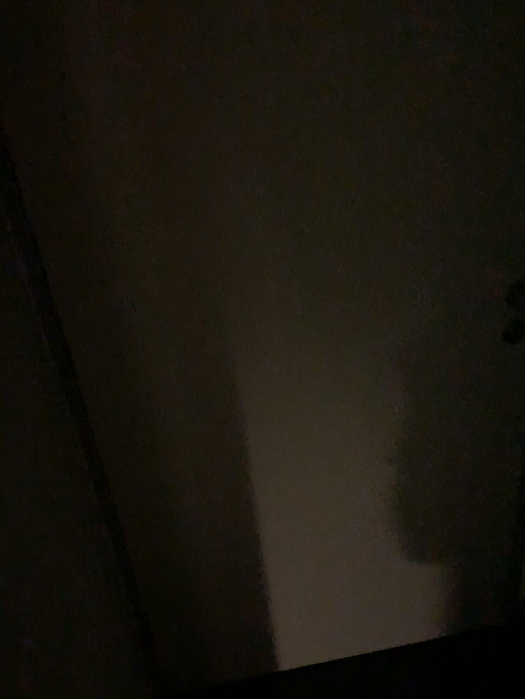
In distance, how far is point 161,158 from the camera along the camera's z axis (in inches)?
37.1

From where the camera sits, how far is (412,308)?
1128 mm

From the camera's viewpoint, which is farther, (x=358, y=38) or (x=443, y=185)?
(x=443, y=185)

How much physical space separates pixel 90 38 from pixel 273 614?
1.32m

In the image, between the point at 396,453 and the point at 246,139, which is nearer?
the point at 246,139

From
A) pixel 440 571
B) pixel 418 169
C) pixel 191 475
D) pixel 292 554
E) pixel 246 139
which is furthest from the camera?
pixel 440 571

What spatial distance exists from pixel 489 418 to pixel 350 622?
2.21 ft

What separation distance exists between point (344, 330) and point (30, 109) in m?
0.66

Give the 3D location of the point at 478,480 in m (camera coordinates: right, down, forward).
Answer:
(0.51, 0.33, 1.37)

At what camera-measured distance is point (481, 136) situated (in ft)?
3.29

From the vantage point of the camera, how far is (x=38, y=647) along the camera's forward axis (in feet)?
2.66

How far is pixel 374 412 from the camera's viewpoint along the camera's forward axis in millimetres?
1229

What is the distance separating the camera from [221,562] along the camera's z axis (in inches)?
53.9

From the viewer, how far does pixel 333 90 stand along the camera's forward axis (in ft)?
3.06

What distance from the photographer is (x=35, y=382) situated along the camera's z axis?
95 cm

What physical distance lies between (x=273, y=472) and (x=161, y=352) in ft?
1.25

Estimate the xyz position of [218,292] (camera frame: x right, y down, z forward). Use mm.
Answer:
(-78, -91, 1062)

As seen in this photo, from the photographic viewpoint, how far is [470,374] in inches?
47.6

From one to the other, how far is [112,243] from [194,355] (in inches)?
10.2

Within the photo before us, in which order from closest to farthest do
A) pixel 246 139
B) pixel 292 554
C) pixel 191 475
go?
pixel 246 139
pixel 191 475
pixel 292 554

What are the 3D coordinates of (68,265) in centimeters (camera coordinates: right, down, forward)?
(-33, -13, 100)

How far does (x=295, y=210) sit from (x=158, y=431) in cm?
52

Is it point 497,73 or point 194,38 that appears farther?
point 497,73
